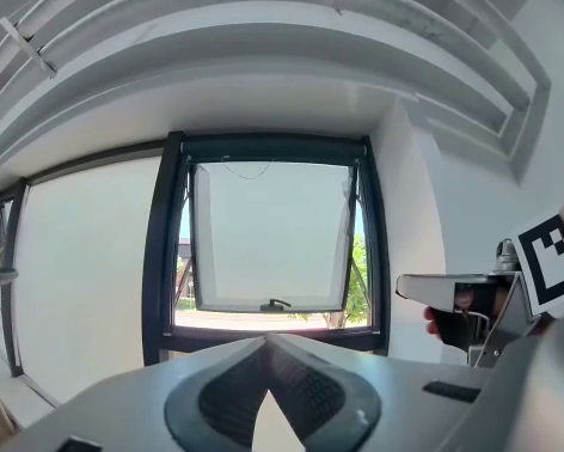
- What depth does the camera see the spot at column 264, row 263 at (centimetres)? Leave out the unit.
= 90.2
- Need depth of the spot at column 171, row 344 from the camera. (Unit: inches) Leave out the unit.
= 20.7
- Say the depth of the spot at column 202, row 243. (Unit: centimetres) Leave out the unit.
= 86.6
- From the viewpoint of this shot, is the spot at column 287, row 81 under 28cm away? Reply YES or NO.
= NO
